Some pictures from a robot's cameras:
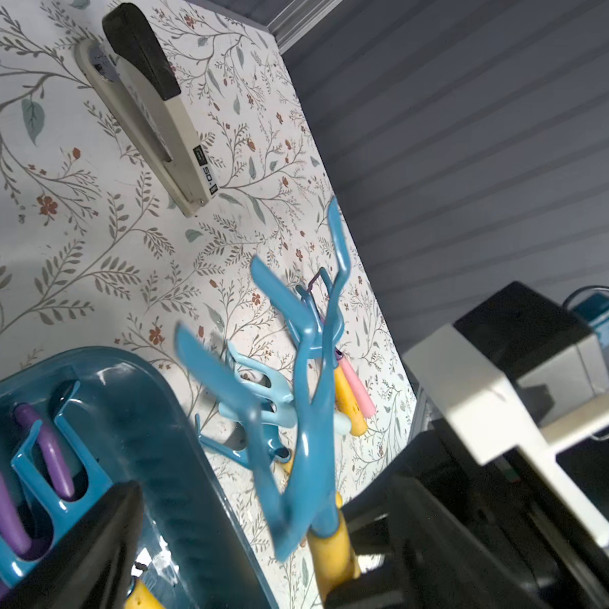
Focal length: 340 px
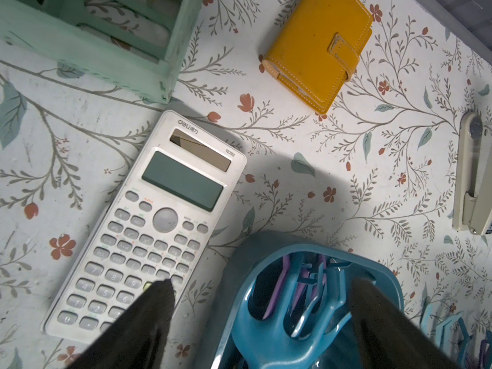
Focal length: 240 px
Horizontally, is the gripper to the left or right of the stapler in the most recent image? left
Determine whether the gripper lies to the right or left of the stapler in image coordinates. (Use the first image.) right
